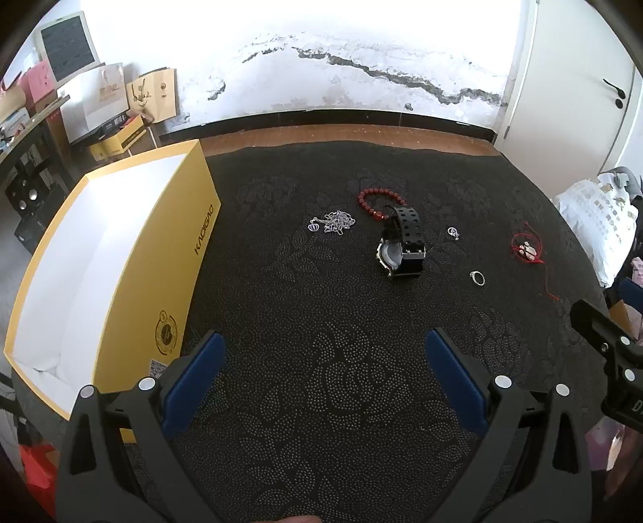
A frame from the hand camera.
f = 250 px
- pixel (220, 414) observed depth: 17.5 centimeters.
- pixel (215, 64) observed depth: 100.6 centimeters.
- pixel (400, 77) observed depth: 115.5 centimeters.
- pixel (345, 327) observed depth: 22.6 centimeters.
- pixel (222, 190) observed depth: 34.8 centimeters.
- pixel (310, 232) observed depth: 29.4 centimeters.
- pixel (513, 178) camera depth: 39.6 centimeters.
